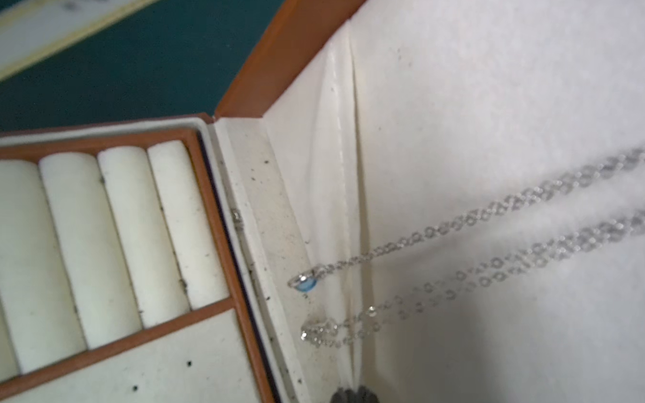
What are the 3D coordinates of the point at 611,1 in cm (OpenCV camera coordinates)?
(5.1, -3.3, 5.6)

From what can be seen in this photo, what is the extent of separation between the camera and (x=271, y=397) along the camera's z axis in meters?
0.12

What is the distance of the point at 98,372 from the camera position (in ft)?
0.32

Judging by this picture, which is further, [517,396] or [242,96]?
[242,96]

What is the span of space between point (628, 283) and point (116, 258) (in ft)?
0.45

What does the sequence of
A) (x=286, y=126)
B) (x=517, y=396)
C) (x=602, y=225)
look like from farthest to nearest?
(x=286, y=126) → (x=517, y=396) → (x=602, y=225)

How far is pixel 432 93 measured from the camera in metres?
0.09

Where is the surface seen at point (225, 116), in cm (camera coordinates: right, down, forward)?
(-3.8, -3.1, 13.3)

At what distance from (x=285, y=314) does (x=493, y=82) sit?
0.326ft

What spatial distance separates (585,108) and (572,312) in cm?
4.2

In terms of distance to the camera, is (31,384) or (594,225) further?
(31,384)

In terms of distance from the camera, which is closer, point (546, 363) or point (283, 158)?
point (546, 363)

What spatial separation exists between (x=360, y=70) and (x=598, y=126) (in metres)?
0.06

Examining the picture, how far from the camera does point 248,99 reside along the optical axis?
128mm

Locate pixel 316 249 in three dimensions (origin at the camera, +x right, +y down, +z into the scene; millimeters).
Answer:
(-2, 18, 127)

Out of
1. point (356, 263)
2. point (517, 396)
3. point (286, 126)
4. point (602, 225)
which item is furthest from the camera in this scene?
point (286, 126)

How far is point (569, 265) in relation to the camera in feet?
0.22

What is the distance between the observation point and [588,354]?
69 millimetres

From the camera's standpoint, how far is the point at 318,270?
12.5 centimetres

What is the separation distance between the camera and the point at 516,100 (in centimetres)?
7.0

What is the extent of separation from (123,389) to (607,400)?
5.17 inches

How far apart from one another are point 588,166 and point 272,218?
103 millimetres

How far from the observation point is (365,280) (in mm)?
111
